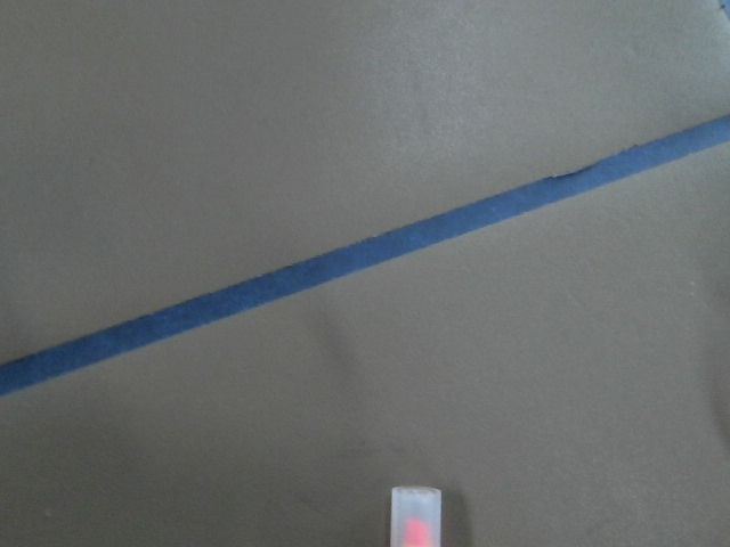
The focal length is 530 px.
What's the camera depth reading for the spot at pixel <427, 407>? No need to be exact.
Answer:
about 0.18 m
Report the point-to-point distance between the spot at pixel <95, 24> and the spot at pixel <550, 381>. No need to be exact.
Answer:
about 0.22 m
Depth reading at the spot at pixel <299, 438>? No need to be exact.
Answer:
about 0.18 m
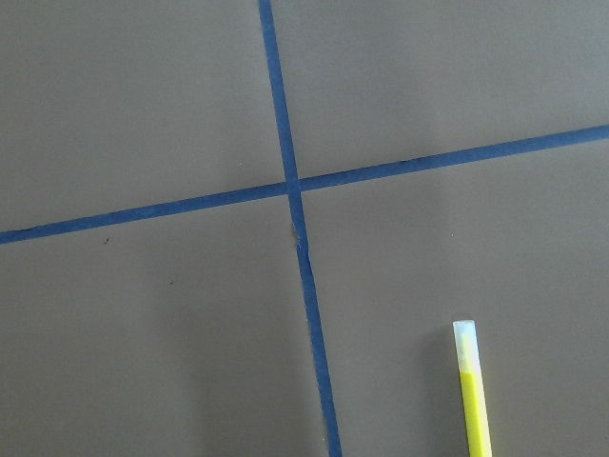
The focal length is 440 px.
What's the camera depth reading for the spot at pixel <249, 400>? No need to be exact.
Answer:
about 0.35 m
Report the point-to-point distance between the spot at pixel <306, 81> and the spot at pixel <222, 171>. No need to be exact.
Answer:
about 0.10 m
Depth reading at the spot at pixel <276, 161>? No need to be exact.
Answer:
about 0.35 m
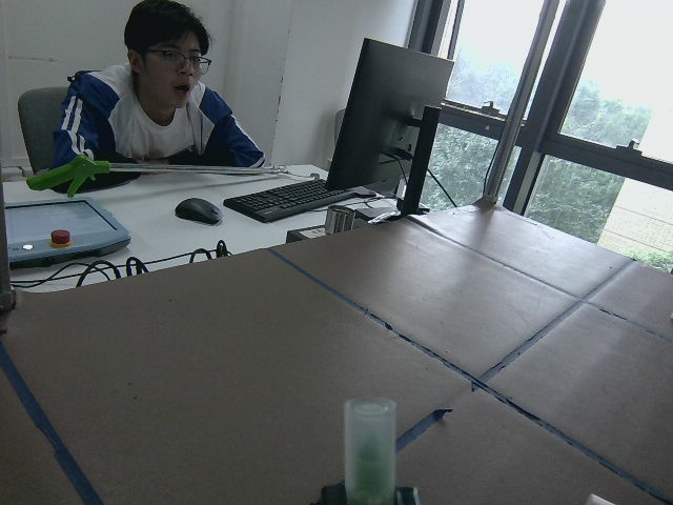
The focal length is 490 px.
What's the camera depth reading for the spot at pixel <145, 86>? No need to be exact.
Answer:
about 1.26 m
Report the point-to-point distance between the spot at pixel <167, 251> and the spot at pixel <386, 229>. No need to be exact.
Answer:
about 0.44 m
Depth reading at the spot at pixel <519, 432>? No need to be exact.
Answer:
about 0.51 m
